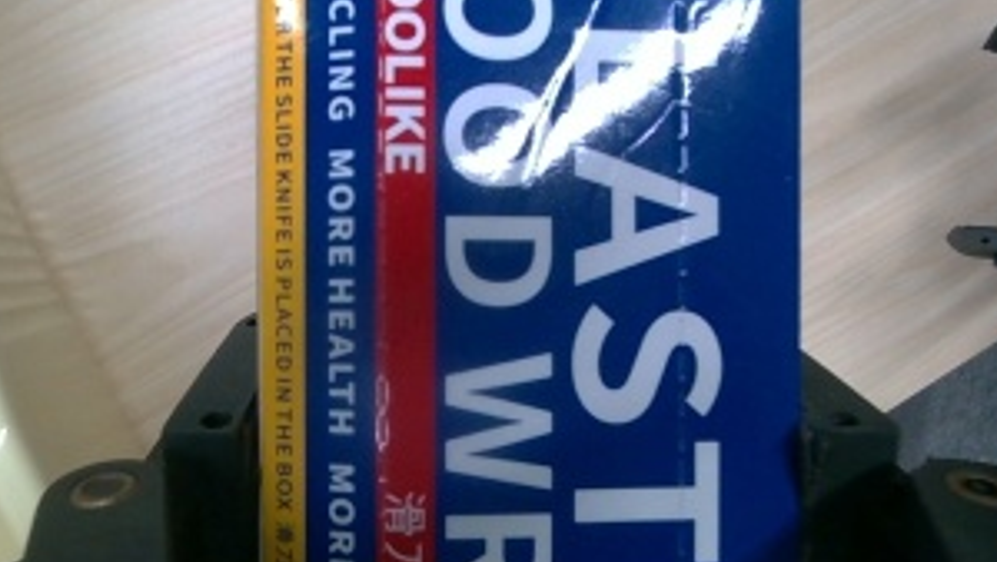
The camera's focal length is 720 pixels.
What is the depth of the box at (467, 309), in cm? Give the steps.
True size: about 5.5 cm
Edges: (260, 309), (799, 309)
Apparent size = 799 - 260 = 539 px
Distance from the camera = focal length * true size / apparent size = 720 * 5.5 / 539 = 7.3 cm
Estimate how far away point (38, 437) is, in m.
0.179
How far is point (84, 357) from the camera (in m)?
0.294
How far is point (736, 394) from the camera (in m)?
0.074
